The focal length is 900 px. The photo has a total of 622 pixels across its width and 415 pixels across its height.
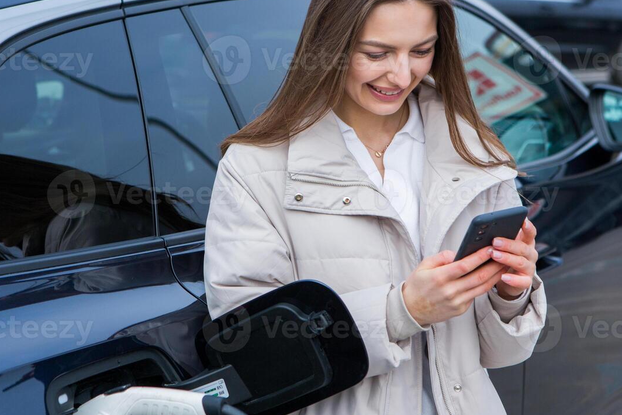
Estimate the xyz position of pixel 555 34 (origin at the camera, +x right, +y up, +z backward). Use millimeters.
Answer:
(3332, 2358, -12495)

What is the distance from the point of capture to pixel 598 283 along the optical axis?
273 centimetres

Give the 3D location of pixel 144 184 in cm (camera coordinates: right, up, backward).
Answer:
(-34, 5, -182)

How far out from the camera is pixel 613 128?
300cm

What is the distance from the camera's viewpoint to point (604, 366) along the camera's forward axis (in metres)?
2.78

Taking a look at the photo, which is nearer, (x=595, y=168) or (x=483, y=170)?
(x=483, y=170)

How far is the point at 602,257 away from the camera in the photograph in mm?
2750

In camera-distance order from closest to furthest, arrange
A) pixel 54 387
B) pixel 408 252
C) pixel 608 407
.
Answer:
pixel 54 387 < pixel 408 252 < pixel 608 407

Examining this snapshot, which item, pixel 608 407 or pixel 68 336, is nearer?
pixel 68 336

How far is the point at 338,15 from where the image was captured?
68.7 inches

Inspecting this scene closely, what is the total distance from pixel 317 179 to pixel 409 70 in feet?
0.95

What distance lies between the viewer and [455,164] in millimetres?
1797

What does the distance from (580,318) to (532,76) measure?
2.87 ft

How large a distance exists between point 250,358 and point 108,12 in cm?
76

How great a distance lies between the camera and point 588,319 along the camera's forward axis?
2.68 m

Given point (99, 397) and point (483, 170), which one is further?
point (483, 170)

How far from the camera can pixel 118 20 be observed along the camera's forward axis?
1.85 m

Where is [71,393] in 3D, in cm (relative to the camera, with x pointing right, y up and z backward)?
(-40, -31, -148)

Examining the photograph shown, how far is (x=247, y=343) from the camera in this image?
165cm

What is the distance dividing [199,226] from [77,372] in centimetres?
49

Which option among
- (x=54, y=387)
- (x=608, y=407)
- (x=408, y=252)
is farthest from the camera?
(x=608, y=407)

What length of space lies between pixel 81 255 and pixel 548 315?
4.48ft

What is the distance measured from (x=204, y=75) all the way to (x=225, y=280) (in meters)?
0.62
